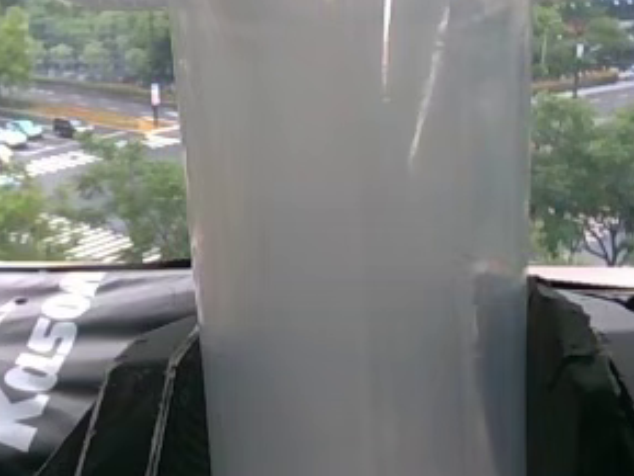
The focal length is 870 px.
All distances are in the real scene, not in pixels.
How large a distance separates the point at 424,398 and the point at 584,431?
0.61 inches

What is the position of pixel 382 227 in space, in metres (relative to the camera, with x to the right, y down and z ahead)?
(0.006, -0.001, 0.080)

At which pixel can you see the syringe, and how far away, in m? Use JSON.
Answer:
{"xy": [352, 312], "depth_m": 0.081}

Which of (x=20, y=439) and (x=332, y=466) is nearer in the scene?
(x=332, y=466)

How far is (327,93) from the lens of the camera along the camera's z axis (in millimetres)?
79

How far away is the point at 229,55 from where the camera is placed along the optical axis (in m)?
0.08

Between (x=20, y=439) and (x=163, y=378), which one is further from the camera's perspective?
(x=20, y=439)

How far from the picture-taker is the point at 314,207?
0.263 ft

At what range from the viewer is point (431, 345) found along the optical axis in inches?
3.23

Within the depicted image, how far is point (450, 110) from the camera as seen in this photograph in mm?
81

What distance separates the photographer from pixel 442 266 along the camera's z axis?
0.08 metres

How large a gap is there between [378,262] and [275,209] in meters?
0.01

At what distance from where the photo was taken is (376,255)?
8.0cm

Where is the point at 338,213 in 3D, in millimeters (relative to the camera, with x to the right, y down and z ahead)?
(2, -2, 80)

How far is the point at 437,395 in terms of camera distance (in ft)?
0.27

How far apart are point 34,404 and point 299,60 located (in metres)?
0.27

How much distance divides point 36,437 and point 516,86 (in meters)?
0.26
